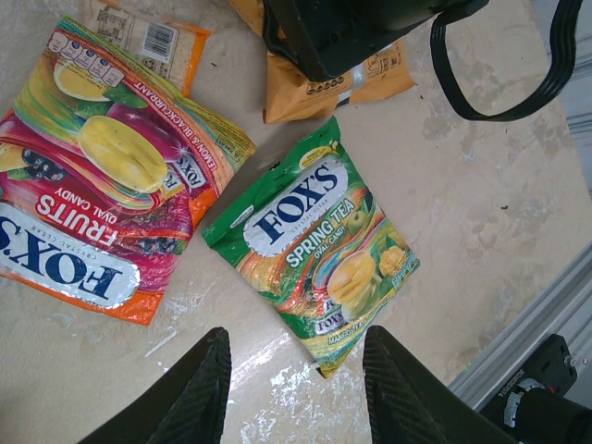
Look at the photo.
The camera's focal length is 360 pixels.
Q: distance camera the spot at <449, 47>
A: 36.0 centimeters
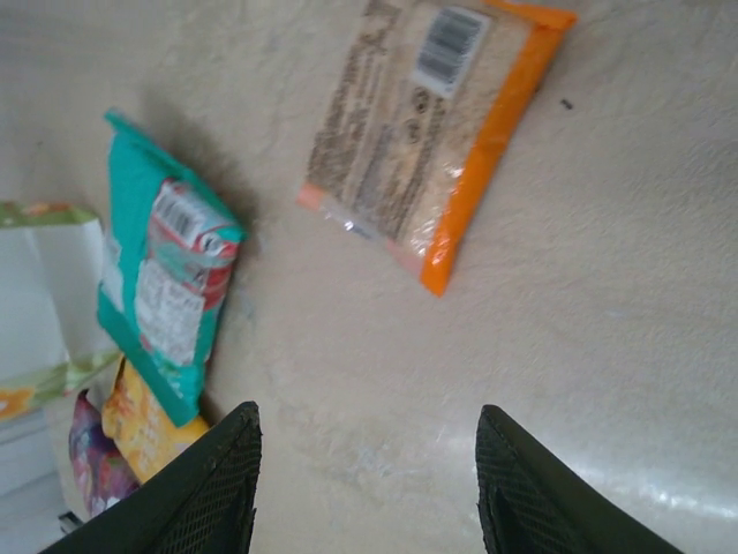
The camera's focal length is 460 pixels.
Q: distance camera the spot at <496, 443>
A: 8.1 centimeters
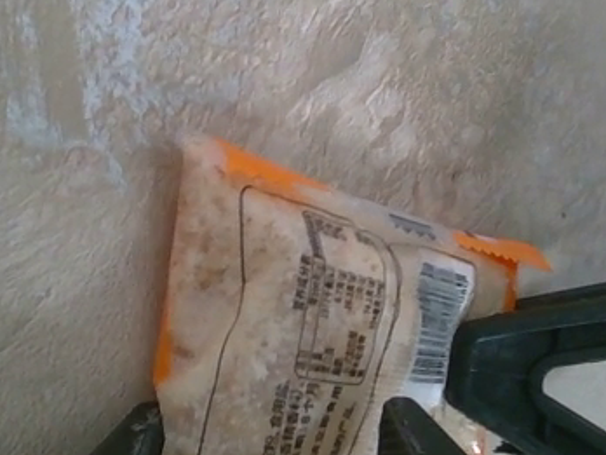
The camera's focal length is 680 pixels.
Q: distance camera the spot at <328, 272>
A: 9.1 centimeters
